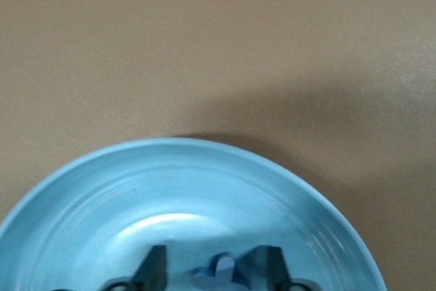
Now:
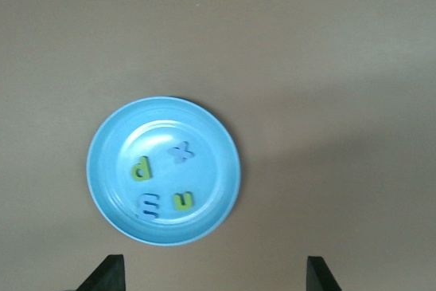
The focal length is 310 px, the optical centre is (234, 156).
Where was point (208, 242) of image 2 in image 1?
out of view
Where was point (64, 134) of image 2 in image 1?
out of view
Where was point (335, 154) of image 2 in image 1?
out of view
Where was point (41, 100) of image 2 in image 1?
out of view
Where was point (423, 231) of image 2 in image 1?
out of view
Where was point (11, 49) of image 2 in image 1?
out of view
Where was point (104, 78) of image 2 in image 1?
[31, 97]
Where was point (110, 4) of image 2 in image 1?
out of view
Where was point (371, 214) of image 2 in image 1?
out of view
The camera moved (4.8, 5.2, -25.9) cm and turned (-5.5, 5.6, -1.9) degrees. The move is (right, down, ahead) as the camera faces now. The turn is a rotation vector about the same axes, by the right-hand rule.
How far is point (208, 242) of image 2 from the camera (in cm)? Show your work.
Match in image 1: out of view, so can't triangulate
Depth by eye ≈ 45.0 cm
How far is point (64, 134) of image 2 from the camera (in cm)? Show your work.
Match in image 1: out of view, so can't triangulate
Depth by eye ≈ 41.9 cm
